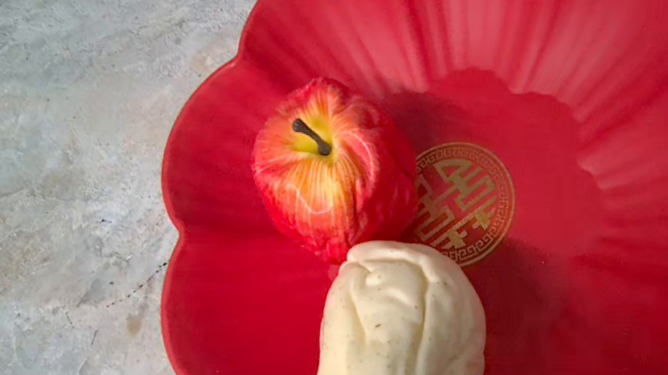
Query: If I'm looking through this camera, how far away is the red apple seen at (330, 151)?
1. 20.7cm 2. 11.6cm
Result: 1
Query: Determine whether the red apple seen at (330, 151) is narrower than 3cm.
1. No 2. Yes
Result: 1
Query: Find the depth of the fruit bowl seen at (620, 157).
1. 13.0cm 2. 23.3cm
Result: 2
